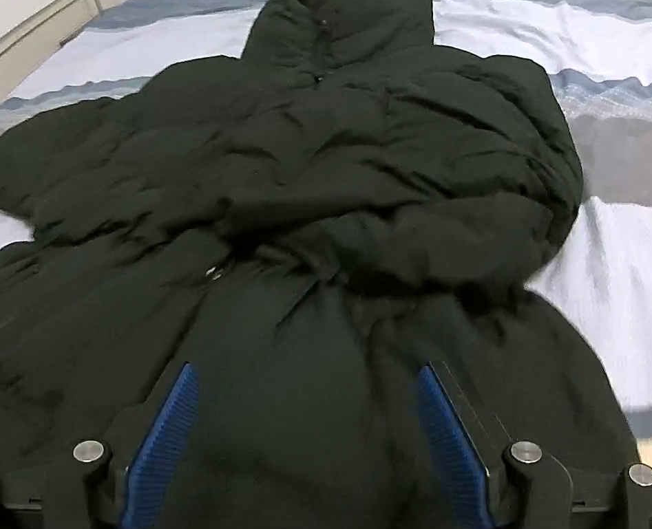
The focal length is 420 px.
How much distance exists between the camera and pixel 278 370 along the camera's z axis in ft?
0.638

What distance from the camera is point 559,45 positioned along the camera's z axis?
0.498 meters

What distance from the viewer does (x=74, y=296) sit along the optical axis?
0.251 meters

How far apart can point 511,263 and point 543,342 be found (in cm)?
4.7

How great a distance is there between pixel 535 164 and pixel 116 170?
350 mm

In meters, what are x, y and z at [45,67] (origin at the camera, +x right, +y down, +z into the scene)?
(-0.686, -0.486, 0.795)

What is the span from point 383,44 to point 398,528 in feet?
1.589

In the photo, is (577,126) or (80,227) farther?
(577,126)

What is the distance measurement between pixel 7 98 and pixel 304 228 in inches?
37.28

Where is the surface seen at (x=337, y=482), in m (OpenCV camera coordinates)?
(0.006, 0.092, 0.162)

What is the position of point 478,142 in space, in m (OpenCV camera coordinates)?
(0.101, -0.079, 0.258)

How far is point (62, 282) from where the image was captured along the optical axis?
0.855 ft

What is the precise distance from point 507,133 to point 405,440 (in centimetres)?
21.5

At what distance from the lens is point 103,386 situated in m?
0.200

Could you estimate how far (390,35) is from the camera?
0.458 meters

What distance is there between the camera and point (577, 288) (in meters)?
0.262

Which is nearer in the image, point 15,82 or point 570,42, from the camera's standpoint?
point 570,42

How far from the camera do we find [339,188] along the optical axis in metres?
0.259

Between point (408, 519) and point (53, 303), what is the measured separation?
25.1 centimetres

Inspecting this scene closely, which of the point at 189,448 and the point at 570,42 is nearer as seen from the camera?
the point at 189,448

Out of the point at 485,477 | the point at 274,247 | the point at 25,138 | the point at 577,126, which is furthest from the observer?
the point at 25,138

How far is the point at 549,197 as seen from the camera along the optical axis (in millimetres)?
243

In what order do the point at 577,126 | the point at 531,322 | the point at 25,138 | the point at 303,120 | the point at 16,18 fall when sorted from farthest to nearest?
the point at 16,18 > the point at 25,138 > the point at 577,126 > the point at 303,120 > the point at 531,322
